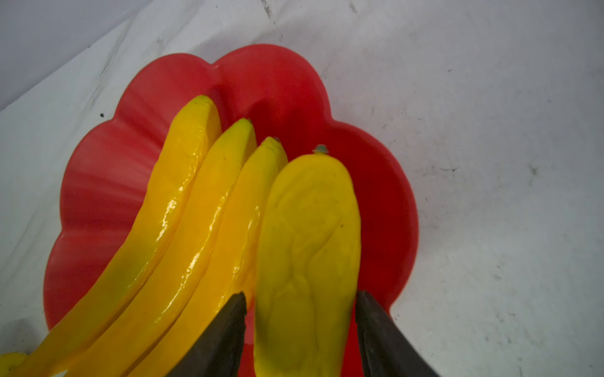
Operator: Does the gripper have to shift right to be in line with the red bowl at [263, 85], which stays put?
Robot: no
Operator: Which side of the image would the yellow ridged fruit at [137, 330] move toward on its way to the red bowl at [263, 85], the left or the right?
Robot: right
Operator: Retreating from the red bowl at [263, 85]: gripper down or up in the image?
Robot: down
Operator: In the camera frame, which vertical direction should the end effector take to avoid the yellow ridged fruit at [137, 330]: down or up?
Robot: up
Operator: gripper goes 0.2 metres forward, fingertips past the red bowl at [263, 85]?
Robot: yes
